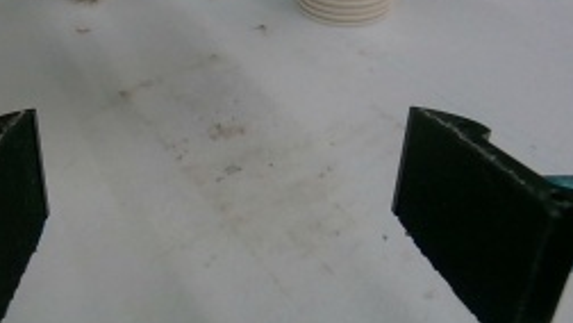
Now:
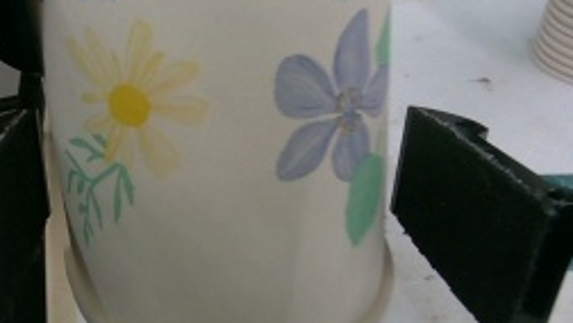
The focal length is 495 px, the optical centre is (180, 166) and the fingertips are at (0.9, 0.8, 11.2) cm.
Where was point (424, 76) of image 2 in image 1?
[215, 28]
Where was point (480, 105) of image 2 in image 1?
[260, 47]
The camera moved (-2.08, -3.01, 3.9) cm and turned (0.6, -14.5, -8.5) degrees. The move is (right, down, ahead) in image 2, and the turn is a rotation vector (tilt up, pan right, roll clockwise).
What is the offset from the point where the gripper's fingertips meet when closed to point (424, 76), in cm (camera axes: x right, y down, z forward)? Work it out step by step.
Same point in image 1: (215, 28)
Lens distortion: small
Without the rotation = (215, 28) rotated by (-0.6, 14.5, 8.5) degrees = (367, 43)
Disparity in x = 367 - 424 = -57 px
Pixels from centre = 367 - 180 = 187 px
Depth = (focal length · move right - pixels from centre · move ahead) / disparity = (495 · (-2.08) - 187 · 3.9) / (-57) = (-1029.6 - 729.3) / (-57) = -1758.9 / (-57) = 30.9 cm
Right of the camera = (x - centre x) · depth / focal length = (424 - 180) · 30.9 / 495 = 15.2 cm
Down from the camera = (y - centre y) · depth / focal length = (76 - 166) · 30.9 / 495 = -5.6 cm
From the fingertips = (right, down, depth) - fingertips = (15.2, -5.6, 30.9) - (0.9, 0.8, 11.2) = (14.3, -6.4, 19.7) cm
Between the fingers? no
